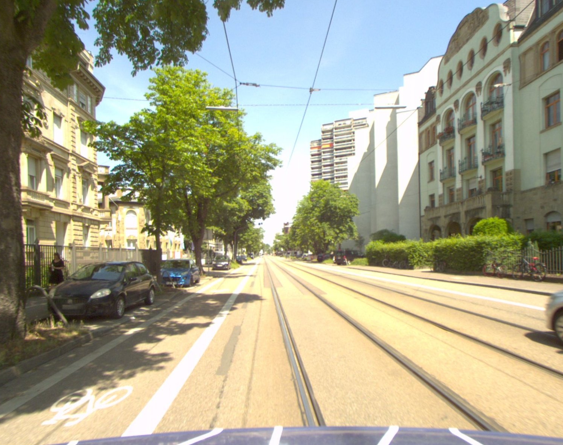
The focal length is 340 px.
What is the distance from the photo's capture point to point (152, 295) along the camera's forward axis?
11.2 meters

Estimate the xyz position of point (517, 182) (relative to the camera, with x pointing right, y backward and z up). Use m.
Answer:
(15.90, -23.43, 2.58)

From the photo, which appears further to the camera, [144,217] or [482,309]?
[144,217]

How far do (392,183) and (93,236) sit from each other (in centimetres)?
4104

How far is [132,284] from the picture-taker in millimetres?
9242

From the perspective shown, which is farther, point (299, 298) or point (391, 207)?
point (391, 207)

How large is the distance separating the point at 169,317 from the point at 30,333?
143 inches

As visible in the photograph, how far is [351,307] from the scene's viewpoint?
988 centimetres

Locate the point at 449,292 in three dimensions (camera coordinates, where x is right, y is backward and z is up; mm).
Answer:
(6486, -12991, -2738)

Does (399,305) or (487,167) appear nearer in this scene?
(399,305)

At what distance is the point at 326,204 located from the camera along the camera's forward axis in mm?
54660

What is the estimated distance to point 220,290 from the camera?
52.1ft

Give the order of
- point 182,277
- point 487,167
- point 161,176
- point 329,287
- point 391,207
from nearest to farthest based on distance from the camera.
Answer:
1. point 161,176
2. point 329,287
3. point 182,277
4. point 487,167
5. point 391,207

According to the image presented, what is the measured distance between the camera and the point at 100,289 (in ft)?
29.6

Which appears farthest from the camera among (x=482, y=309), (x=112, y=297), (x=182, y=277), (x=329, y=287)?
(x=182, y=277)

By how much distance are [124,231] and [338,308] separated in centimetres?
3630

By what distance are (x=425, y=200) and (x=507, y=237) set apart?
18.8 m

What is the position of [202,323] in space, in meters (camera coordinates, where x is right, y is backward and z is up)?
(-1.98, -8.30, -2.54)

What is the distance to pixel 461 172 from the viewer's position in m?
28.8

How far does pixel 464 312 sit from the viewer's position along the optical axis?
867 centimetres

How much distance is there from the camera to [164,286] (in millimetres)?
15076

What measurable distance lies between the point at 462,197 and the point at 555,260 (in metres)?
12.6

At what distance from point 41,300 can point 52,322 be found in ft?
5.28
